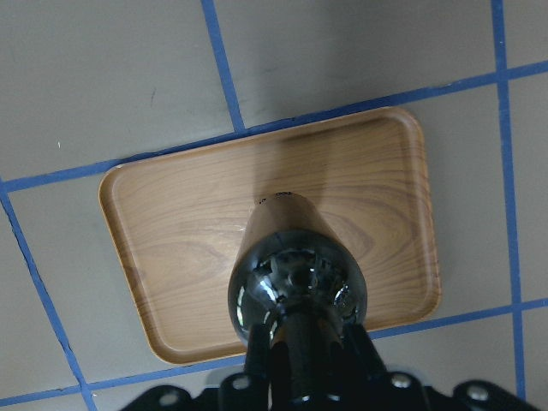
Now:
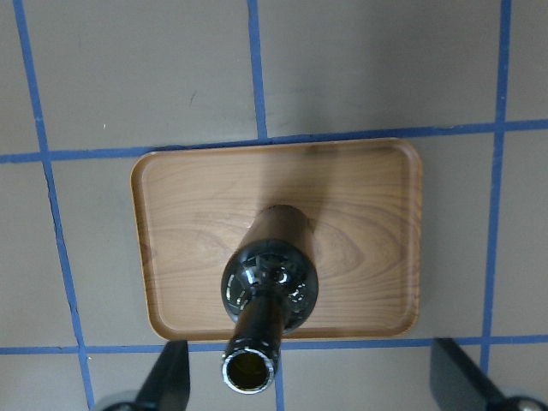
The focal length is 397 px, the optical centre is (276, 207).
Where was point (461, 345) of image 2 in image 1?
[492, 317]
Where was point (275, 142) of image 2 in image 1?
[254, 132]
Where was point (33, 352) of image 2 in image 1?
[33, 398]
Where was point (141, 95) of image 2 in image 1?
[94, 102]
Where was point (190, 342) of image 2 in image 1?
[201, 361]
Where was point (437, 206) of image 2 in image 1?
[444, 174]
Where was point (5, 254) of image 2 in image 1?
out of view
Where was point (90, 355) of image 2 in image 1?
[94, 392]
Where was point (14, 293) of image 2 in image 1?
out of view
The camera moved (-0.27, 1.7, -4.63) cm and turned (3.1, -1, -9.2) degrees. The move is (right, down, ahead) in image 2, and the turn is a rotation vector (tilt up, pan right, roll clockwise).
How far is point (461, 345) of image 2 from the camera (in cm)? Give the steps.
In image 1: (492, 317)
Lens distortion: small
With the camera's turn undone = (492, 317) rotated by (-3.1, 1, 9.2) degrees = (483, 377)
Shift in y = 377 − 345 = 32 px
Pixels from centre = 377 − 207 = 170 px
Depth = (focal length × move down − pixels from centre × move ahead) ÷ shift = (397 × 1.7 − 170 × (-4.63)) ÷ 32 = (674.9 − (-787.1)) ÷ 32 = 1462 ÷ 32 = 45.7 cm
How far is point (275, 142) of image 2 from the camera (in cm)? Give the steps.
In image 1: (254, 132)
Lens distortion: small
With the camera's turn undone = (254, 132) rotated by (-3.1, 1, 9.2) degrees = (272, 152)
Shift in y = 152 − 142 = 10 px
Pixels from centre = 152 − 207 = -55 px
Depth = (focal length × move down − pixels from centre × move ahead) ÷ shift = (397 × 1.7 − (-55) × (-4.63)) ÷ 10 = (674.9 − 254.65) ÷ 10 = 420.25 ÷ 10 = 42.0 cm
